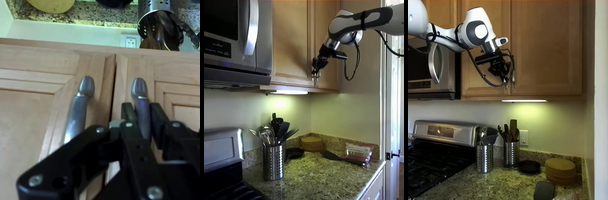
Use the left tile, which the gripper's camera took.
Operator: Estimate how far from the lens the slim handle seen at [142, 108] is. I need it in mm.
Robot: approx. 164 mm
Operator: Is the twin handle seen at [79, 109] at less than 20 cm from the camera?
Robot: yes
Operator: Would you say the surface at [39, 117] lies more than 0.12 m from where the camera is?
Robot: yes
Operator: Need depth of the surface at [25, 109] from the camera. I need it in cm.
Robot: approx. 20 cm
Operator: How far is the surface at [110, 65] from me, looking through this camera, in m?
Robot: approx. 0.21 m
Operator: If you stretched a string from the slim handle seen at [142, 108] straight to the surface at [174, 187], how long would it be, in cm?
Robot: approx. 9 cm
